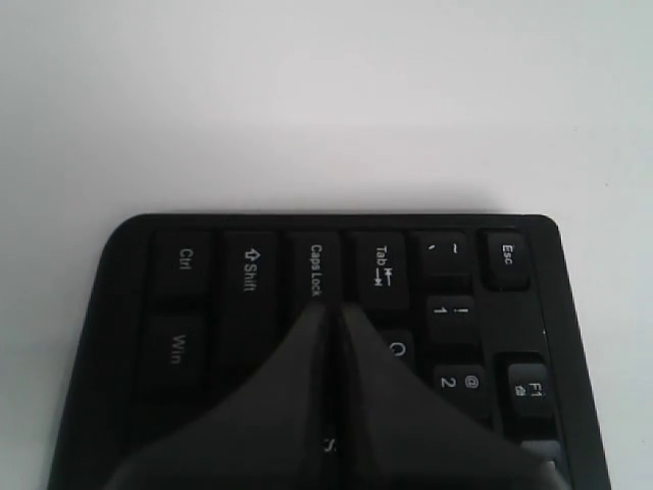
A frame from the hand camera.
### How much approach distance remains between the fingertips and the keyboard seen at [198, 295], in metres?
0.023 m

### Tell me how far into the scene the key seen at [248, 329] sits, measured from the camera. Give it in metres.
0.136 m

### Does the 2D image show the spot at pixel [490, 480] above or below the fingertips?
Below

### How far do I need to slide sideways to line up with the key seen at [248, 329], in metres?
0.022 m left

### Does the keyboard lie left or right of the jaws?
Left

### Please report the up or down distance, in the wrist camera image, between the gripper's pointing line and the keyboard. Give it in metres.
0.006 m up

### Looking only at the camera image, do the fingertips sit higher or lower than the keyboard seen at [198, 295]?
Lower

